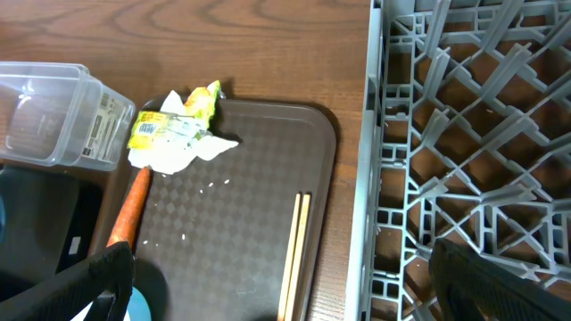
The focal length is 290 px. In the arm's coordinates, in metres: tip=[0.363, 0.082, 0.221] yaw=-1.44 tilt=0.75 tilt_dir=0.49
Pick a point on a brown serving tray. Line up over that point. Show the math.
Brown serving tray: pixel (209, 272)
Where the gripper would land: (351, 247)
Gap right in the picture ≈ -0.169 m
Gap up in the picture ≈ -0.031 m
Picture right, in the arm's axes = (cos(yaw), sin(yaw)) = (cos(-1.44), sin(-1.44)) = (0.130, -0.991)
Picture up, in the arm's axes = (-sin(yaw), cos(yaw)) = (0.991, 0.130)
Move = gap right · picture right + gap up · picture up = -0.169 · (0.130, -0.991) + (-0.031) · (0.991, 0.130) = (-0.053, 0.163) m
New position = tip + move = (0.363, 0.082) + (-0.053, 0.163) = (0.310, 0.245) m
Distance to move = √((-0.053)² + 0.163²) = 0.171 m
Lined up before moving (within 0.02 m)? 0.171 ≥ 0.02, so no
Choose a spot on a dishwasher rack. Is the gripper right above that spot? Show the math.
Dishwasher rack: pixel (510, 222)
Where the gripper would land: (351, 247)
Gap right in the picture ≈ 0.139 m
Gap up in the picture ≈ 0.023 m
Picture right, in the arm's axes = (cos(yaw), sin(yaw)) = (cos(-1.44), sin(-1.44)) = (0.130, -0.991)
Picture up, in the arm's axes = (-sin(yaw), cos(yaw)) = (0.991, 0.130)
Move = gap right · picture right + gap up · picture up = 0.139 · (0.130, -0.991) + 0.023 · (0.991, 0.130) = (0.041, -0.135) m
New position = tip + move = (0.363, 0.082) + (0.041, -0.135) = (0.404, -0.053) m
Distance to move = √(0.041² + (-0.135)²) = 0.141 m
Lined up (within 0.02 m)? 0.141 ≥ 0.02, so no
